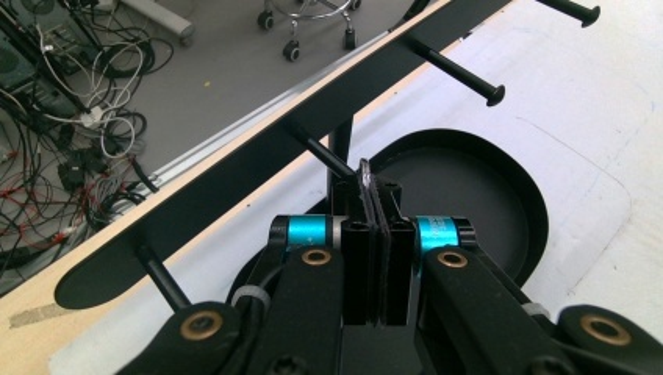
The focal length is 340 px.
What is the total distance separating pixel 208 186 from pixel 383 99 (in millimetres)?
292

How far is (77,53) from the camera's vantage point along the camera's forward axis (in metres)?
1.26

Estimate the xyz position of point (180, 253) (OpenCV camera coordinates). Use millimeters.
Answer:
(-132, 58, 296)

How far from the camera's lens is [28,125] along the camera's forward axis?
44.99 inches

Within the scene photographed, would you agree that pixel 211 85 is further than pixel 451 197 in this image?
Yes

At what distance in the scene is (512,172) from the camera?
30.6 cm

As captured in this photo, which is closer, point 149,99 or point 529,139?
point 529,139

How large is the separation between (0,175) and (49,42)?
18.78 inches

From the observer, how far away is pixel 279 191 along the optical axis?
322mm

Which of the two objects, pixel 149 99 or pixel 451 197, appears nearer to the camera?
pixel 451 197

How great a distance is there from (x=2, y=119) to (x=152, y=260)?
1.60 m

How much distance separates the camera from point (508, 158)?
0.30m

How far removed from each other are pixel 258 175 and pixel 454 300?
8.5 centimetres

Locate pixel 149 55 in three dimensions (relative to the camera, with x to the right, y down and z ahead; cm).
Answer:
(-73.0, -52.9, 134.8)

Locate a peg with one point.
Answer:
(326,157)

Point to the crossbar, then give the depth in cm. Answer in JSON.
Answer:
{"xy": [235, 188], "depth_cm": 12.0}

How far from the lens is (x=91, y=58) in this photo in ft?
4.27

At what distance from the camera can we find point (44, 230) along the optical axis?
1.03 meters

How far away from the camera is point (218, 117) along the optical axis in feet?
3.99
